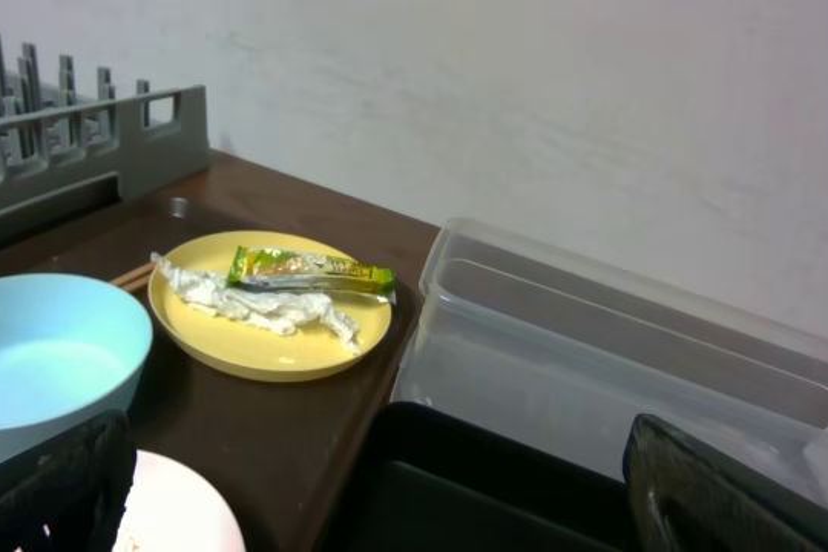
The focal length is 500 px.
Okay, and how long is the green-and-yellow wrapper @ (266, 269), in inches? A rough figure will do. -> about 5 inches
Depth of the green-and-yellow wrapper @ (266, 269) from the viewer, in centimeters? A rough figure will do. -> about 39 centimeters
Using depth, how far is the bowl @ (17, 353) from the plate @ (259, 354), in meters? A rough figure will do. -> about 0.14 meters
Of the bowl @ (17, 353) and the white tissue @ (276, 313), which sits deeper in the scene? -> the white tissue
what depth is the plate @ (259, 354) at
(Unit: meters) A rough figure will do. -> about 0.35 meters
